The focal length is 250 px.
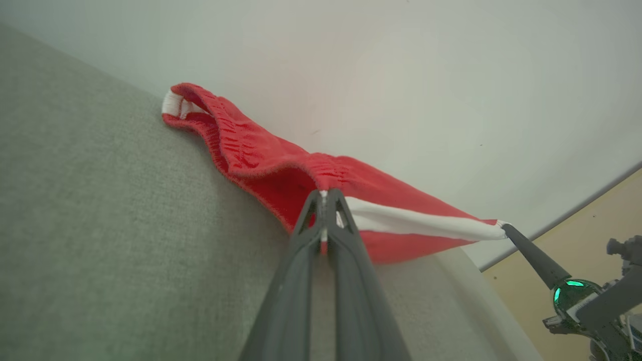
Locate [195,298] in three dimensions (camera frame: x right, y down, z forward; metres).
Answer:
(-0.056, 0.048, 0.107)

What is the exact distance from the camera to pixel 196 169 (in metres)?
0.170

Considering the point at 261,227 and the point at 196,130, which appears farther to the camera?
the point at 196,130

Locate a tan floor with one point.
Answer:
(577, 215)

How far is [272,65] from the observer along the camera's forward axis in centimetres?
35.3

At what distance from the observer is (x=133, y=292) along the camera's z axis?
93 millimetres

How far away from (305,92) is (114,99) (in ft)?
0.899

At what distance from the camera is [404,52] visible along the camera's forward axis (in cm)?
39.5

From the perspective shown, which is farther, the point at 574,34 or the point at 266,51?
the point at 574,34

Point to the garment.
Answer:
[260, 155]

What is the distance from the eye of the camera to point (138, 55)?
0.299 m

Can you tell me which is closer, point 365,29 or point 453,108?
point 365,29

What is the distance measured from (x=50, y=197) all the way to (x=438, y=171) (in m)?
0.659

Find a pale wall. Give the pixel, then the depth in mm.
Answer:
[401,75], 421 mm

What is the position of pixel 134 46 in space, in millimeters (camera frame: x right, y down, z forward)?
(-233, -180, 291)

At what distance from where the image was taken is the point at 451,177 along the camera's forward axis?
0.640 m

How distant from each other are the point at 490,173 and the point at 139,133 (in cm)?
77.9

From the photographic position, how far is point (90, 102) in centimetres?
14.8

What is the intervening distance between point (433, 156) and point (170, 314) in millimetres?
593

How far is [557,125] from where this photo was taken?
599 millimetres
